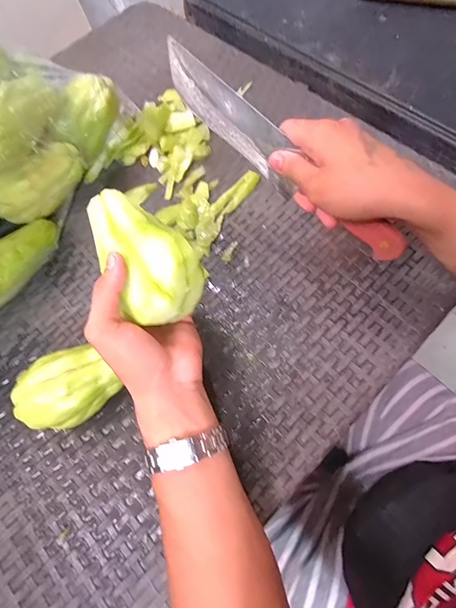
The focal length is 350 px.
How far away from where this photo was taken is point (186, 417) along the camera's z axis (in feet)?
0.915

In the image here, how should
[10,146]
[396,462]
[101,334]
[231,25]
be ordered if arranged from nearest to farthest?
[101,334]
[10,146]
[396,462]
[231,25]

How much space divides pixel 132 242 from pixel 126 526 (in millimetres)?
264

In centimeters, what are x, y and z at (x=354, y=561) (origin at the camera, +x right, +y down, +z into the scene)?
(15.1, 30.8, 41.4)

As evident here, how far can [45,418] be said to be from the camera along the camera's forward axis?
32.1cm

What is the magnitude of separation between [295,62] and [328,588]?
72.2 centimetres

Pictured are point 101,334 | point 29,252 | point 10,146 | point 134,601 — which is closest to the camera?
point 101,334

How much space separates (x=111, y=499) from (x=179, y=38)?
681mm

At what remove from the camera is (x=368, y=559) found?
0.402 m

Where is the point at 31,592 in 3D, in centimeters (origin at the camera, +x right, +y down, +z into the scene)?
(-17.7, 25.9, 31.2)

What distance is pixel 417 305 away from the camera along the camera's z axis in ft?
1.239

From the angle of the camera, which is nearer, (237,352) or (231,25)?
(237,352)

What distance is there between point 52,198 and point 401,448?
56.0cm

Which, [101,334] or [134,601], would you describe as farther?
[134,601]

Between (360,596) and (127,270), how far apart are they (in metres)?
0.450

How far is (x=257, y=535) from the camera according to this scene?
27.8 cm

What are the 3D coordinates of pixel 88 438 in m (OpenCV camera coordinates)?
(-0.147, 0.143, 0.368)

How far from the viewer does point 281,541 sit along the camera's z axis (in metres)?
0.446

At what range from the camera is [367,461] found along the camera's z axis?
49.5cm

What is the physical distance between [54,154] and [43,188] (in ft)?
0.140

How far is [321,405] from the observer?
0.351 meters

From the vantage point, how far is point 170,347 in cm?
30.1

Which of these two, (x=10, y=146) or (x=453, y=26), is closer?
(x=10, y=146)
